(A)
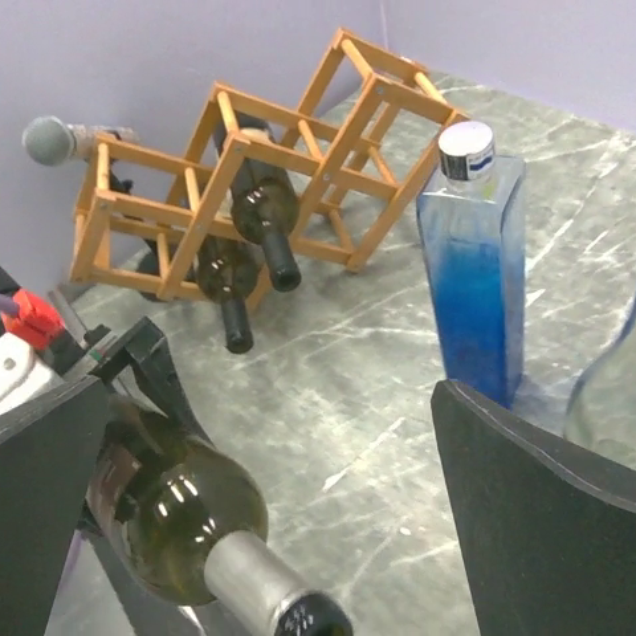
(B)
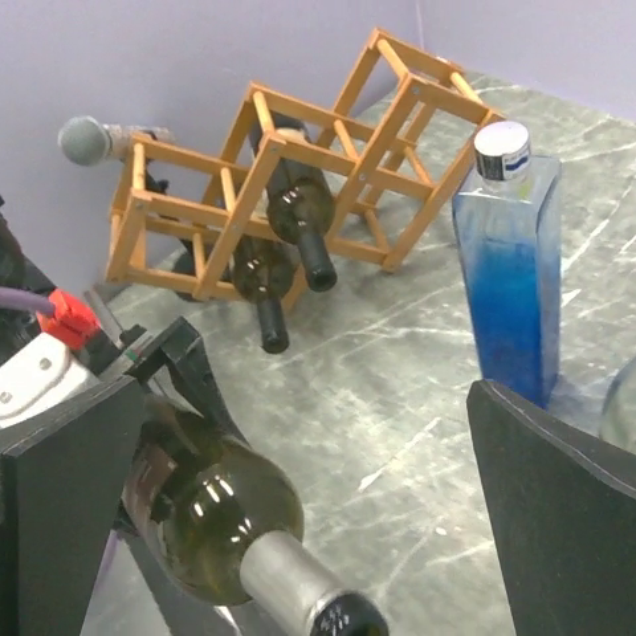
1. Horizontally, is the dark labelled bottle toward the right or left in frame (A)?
Left
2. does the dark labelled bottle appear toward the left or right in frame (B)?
Left
